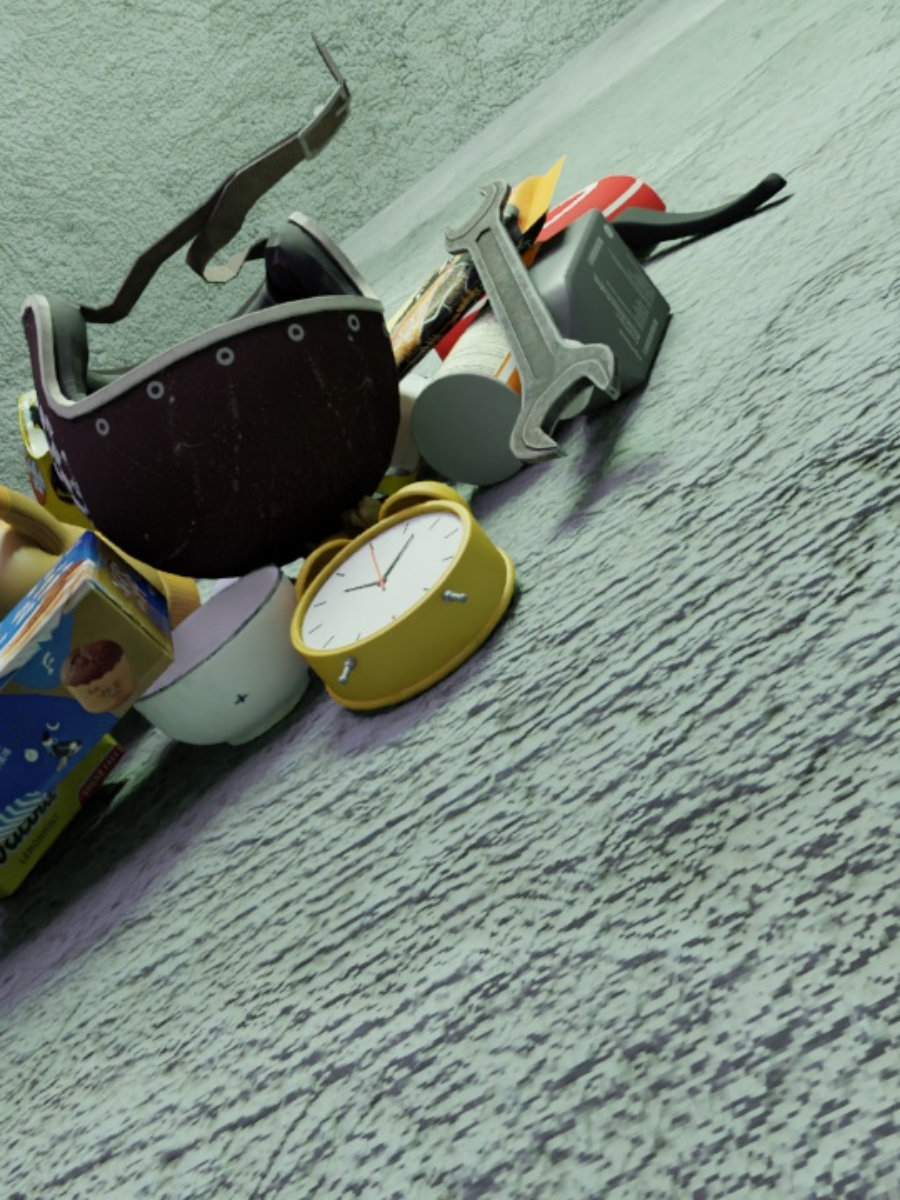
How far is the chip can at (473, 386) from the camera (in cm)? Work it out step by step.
Opposite edges: (467, 312), (472, 486)
True size parallel to the image plane ≈ 11.3 cm
Size in the image = √((472 - 467)² + (486 - 312)²) = 174 px
Focal length ≈ 1530 px
Distance from the camera = focal length · true size / size in the image = 1530 · 11.3 / 174 = 99.4 cm
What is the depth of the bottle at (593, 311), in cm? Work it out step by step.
Opposite edges: (549, 244), (649, 378)
True size parallel to the image plane ≈ 9.9 cm
Size in the image = √((649 - 549)² + (378 - 244)²) = 167 px
Distance from the camera = focal length · true size / size in the image = 1530 · 9.9 / 167 = 90.7 cm
